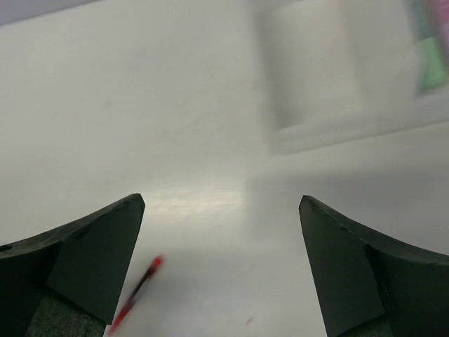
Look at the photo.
The left-right offset of the white tray seen at <316, 130> with respect to the end effector is 10 cm to the right.
For the fingertips to be even with the white tray seen at <316, 130>, the arm must advance 14 cm.
